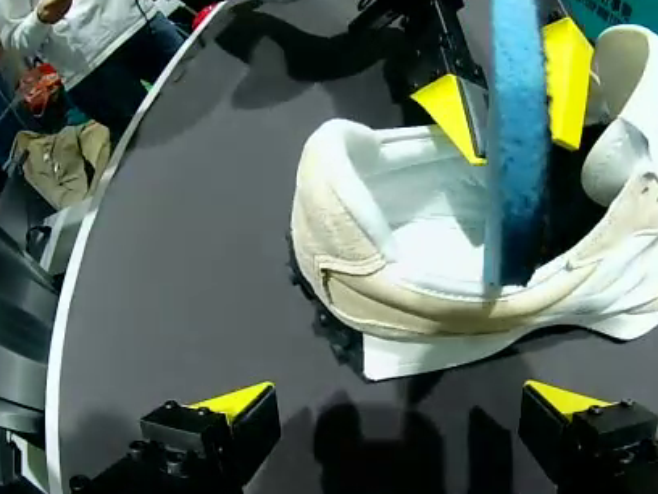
(1) Please report the distance between the lens and the surface at (339,102).
Solution: around 296 millimeters
(2) Tell me how far into the scene the surface at (462,323) sits, measured from the camera.
Solution: around 107 millimeters
(3) How far from the camera would you say the surface at (486,344) is?
Solution: around 145 millimeters
(4) From the camera's point of view, is the surface at (262,18) or the surface at (652,223) farther away?
Solution: the surface at (262,18)
(5) what depth is the surface at (220,16) at
Solution: around 581 millimeters
